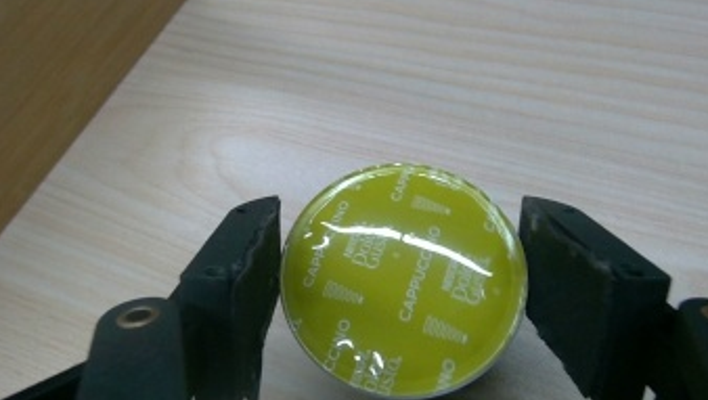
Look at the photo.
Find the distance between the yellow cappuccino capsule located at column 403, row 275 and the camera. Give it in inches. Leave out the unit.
3

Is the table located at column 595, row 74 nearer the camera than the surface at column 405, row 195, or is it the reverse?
surface at column 405, row 195

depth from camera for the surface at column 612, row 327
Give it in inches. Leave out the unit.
3

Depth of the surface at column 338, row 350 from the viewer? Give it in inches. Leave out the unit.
3

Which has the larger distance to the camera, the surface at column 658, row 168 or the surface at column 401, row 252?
surface at column 658, row 168

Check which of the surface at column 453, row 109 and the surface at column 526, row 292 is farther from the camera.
surface at column 453, row 109

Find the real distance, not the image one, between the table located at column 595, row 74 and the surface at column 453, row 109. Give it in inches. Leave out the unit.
2

